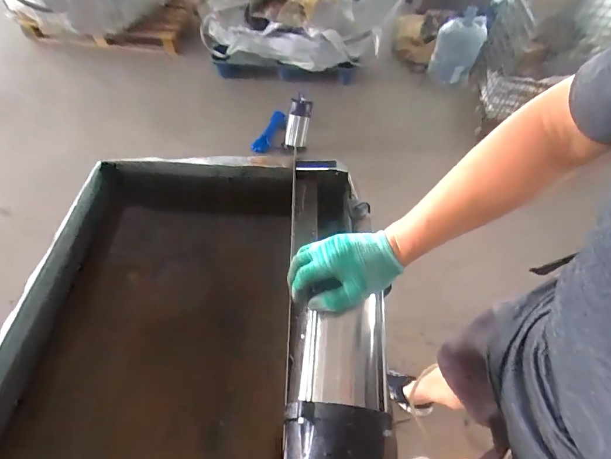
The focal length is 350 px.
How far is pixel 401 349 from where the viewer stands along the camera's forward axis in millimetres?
1323

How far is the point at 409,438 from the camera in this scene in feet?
3.82

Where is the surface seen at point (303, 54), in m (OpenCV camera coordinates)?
(-0.012, -1.020, 2.021)

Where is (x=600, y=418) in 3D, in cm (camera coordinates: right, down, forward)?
(23.2, 14.8, 27.3)

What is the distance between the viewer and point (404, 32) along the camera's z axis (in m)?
2.38

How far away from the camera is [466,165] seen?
16.50 inches

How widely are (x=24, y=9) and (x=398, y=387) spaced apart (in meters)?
2.64

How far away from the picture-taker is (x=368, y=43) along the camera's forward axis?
6.532 feet

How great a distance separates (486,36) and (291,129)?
1.43 m

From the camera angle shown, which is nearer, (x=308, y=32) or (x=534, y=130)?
(x=534, y=130)

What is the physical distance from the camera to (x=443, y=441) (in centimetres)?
115.5

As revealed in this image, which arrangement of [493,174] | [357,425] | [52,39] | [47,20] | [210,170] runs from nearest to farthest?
[357,425] → [493,174] → [210,170] → [47,20] → [52,39]

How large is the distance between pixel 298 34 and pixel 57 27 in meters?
1.41

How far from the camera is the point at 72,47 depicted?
2181 mm

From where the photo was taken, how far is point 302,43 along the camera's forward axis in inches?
77.43

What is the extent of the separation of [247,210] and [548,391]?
74.9 cm

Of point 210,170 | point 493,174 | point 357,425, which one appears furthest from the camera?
point 210,170

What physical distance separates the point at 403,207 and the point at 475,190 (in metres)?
1.76

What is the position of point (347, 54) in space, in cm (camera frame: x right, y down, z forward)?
(25.0, -103.4, 204.9)

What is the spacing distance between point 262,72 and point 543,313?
83.92 inches

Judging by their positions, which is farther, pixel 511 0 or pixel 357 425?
pixel 511 0

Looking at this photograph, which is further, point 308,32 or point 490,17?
point 490,17

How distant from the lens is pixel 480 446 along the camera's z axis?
113.7 centimetres
